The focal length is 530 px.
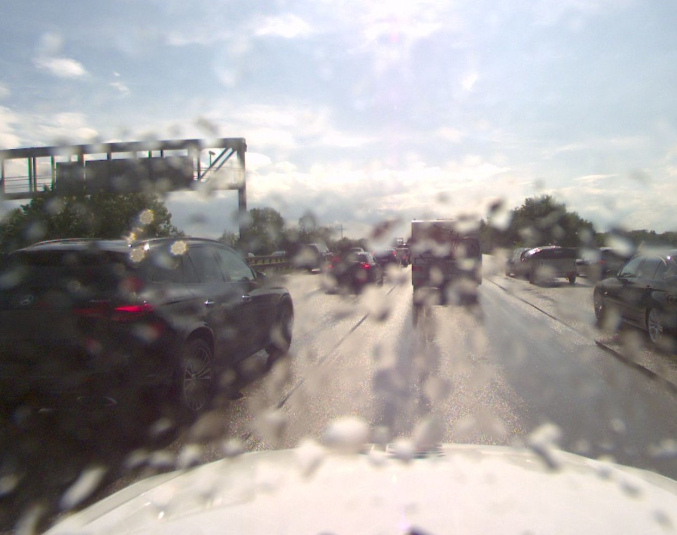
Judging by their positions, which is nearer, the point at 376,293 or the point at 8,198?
the point at 376,293

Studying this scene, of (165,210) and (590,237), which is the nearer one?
(165,210)

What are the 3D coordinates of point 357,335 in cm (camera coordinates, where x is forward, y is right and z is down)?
(928, 36, 117)

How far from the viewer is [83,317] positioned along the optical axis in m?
3.95

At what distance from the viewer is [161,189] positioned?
102 feet

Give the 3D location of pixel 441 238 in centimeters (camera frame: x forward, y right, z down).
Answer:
(1570, 316, -88)

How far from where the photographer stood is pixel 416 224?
52.4 feet

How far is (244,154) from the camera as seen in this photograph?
3141 cm

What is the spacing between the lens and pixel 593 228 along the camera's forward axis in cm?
7429

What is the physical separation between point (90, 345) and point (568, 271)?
18450mm

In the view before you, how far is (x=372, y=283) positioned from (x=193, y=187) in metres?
16.9

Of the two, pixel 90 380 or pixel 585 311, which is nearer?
pixel 90 380

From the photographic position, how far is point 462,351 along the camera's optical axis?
7608 mm

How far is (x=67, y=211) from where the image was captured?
51.3 meters

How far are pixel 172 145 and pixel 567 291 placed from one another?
78.8 feet

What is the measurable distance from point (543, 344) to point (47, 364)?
6.49 metres

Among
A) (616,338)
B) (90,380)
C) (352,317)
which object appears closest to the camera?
(90,380)

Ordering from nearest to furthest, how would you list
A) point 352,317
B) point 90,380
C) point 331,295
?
point 90,380 → point 352,317 → point 331,295

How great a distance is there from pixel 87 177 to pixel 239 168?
32.2 feet

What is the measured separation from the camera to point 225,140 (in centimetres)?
3120

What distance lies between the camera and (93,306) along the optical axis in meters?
3.93

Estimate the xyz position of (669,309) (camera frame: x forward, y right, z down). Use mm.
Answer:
(6978, 4639, 587)

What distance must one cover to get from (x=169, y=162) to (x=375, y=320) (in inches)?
997
